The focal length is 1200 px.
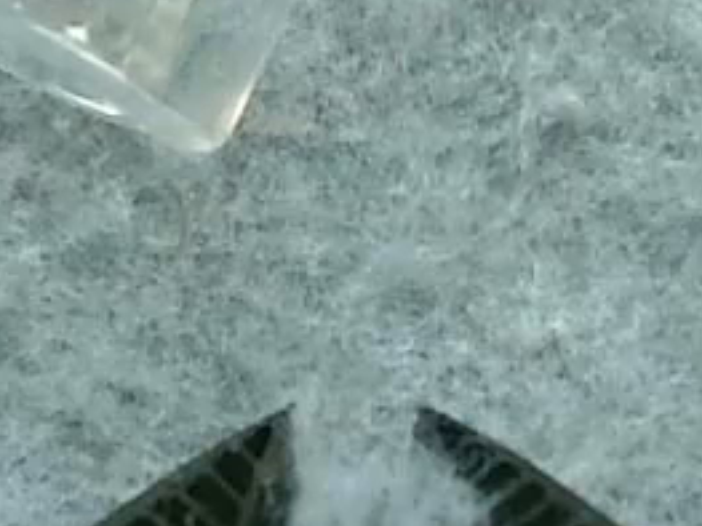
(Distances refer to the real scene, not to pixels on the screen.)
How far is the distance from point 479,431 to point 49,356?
0.049 meters

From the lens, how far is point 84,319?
0.137m

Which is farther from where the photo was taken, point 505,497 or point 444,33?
point 444,33

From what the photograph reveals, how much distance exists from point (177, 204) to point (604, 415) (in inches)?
2.10

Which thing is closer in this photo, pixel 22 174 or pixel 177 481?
pixel 177 481

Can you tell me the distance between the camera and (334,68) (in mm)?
137

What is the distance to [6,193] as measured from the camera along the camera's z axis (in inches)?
5.45

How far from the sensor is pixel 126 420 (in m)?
0.136

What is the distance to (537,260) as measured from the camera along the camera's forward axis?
5.27 inches

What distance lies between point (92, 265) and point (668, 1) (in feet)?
0.235

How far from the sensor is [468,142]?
13.5 centimetres

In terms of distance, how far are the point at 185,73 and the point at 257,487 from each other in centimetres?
4.9

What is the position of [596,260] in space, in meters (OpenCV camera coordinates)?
(0.027, 0.000, 0.133)

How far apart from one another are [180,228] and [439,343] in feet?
0.105

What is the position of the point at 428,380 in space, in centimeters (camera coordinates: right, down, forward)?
(0.9, 1.3, 13.4)

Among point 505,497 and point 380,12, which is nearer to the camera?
point 505,497

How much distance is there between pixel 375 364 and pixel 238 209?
23 mm

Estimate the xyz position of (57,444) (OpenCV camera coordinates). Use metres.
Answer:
(-0.033, 0.020, 0.136)

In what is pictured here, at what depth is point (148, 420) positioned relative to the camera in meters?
0.135

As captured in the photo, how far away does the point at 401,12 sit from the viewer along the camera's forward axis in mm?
137

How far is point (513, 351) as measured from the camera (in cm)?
13.3
